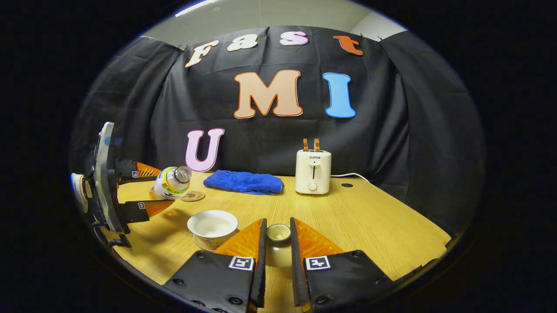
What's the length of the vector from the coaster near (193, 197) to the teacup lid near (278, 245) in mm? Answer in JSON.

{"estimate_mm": 424}

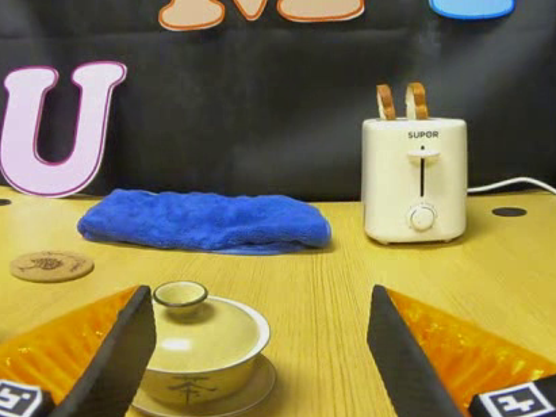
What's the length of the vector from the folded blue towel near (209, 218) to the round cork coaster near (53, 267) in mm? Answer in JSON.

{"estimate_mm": 223}

